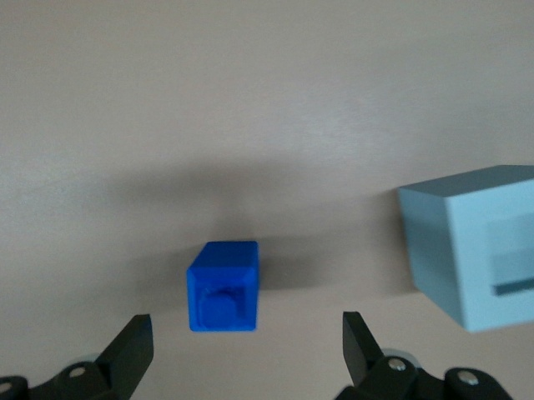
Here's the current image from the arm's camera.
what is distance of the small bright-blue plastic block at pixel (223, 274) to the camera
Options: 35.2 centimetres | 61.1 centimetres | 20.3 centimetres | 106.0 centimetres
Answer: 20.3 centimetres
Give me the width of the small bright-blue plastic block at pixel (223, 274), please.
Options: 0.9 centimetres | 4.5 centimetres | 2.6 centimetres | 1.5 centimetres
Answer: 4.5 centimetres
